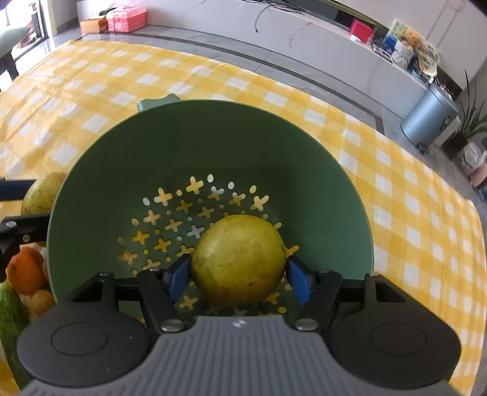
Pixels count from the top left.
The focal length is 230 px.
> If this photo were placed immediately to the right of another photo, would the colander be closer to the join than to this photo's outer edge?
Yes.
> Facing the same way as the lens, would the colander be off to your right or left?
Left.
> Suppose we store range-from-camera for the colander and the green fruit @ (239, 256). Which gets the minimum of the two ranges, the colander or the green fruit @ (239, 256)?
The green fruit.
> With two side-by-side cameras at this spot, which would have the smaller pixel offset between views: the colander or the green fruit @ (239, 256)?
The colander.
